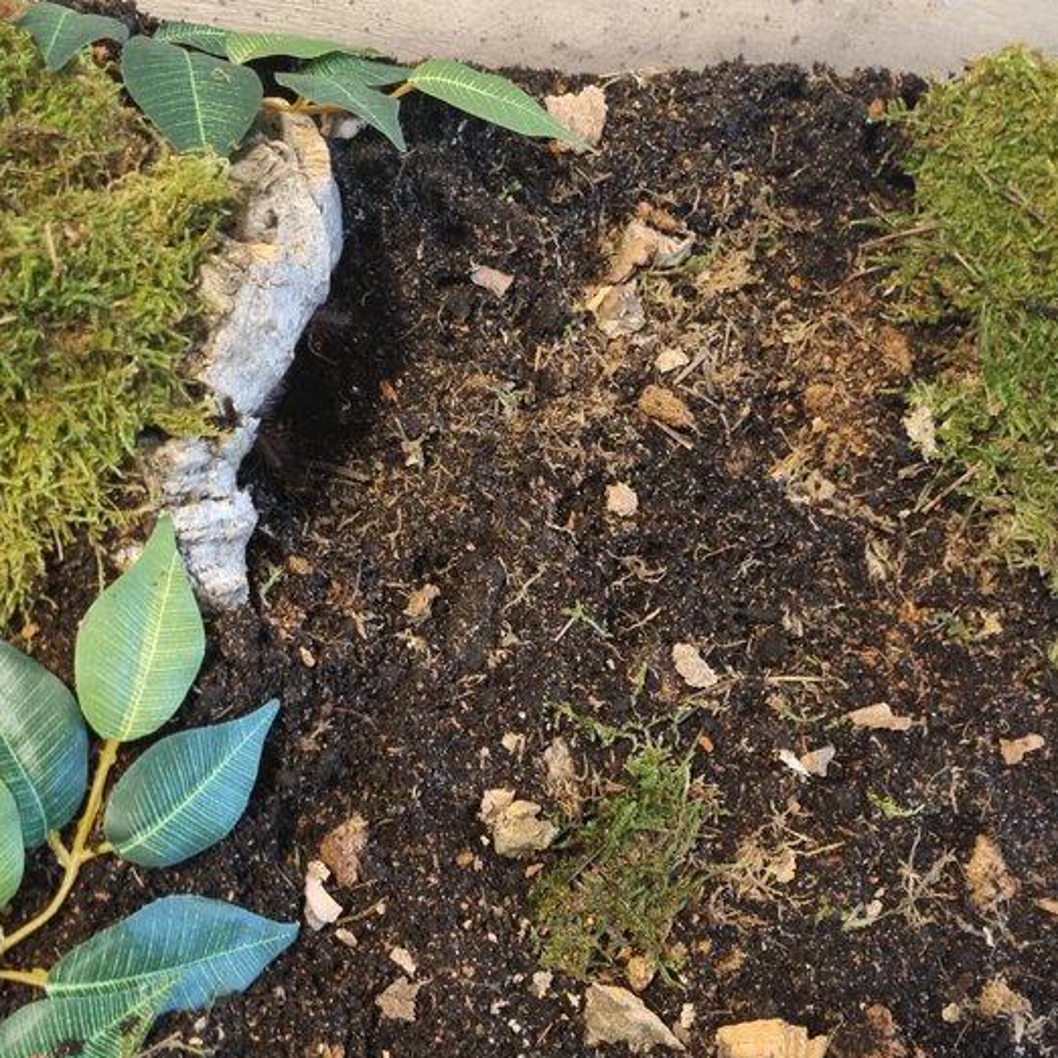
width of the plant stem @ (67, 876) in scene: 4 millimeters
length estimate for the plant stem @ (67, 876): 74 millimeters
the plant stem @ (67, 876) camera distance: 499 millimeters
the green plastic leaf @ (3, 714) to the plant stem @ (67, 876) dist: 52 millimeters
